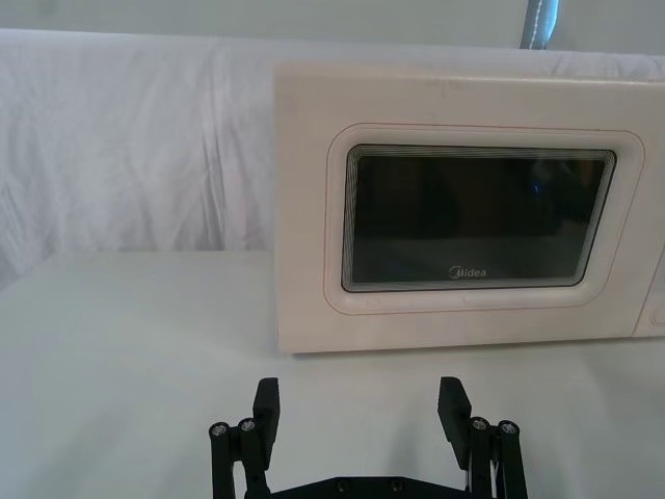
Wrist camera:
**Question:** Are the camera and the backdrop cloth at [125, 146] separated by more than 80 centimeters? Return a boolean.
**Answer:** false

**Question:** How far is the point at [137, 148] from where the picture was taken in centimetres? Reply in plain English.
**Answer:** Approximately 62.6 centimeters.

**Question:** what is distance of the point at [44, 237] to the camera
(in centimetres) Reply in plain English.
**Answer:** It's 65.2 centimeters away.

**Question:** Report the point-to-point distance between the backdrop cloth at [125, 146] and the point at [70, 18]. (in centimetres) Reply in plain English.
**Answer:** About 34.9 centimeters.

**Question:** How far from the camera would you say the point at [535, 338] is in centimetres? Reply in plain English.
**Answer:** It's 40.1 centimeters away.

